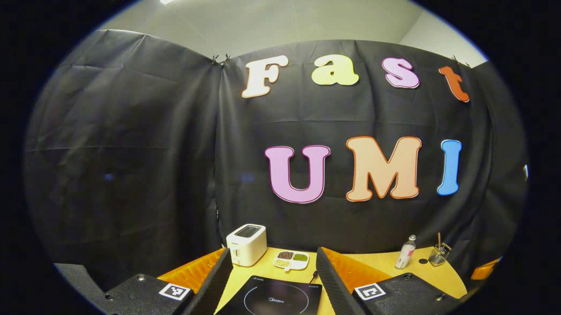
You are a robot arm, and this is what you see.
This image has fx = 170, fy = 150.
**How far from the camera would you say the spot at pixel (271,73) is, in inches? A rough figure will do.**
approximately 33 in

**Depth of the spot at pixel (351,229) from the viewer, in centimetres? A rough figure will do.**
approximately 64 cm

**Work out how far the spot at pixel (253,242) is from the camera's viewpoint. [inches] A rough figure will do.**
approximately 24 in

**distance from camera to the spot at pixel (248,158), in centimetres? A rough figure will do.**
approximately 84 cm

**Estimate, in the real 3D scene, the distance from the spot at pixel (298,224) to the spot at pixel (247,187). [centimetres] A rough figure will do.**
approximately 33 cm

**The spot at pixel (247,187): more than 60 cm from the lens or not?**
yes

